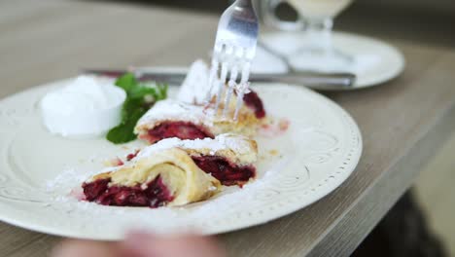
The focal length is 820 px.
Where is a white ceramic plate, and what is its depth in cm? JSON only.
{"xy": [355, 46], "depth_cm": 74.6}
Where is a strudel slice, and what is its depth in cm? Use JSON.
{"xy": [175, 173], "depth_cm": 44.7}
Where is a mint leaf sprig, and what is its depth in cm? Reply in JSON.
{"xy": [134, 106], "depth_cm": 56.1}
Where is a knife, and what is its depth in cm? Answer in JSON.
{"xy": [260, 78], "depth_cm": 61.0}
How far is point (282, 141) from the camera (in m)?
0.524
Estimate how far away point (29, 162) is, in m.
0.499
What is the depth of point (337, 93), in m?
0.626
